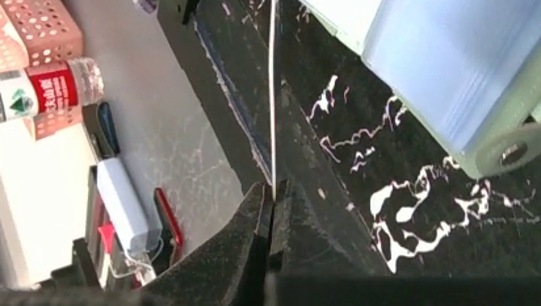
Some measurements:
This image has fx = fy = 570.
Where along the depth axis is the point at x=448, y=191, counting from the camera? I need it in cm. 25.1 cm, roughly.
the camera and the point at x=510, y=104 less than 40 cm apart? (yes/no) Yes
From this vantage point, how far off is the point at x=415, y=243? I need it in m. 0.280 m from the camera.
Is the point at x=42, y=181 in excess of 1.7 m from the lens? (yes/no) No
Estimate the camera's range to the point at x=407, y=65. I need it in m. Its depth is about 0.235 m.
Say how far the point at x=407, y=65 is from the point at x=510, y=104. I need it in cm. Somewhere around 4.8 cm.
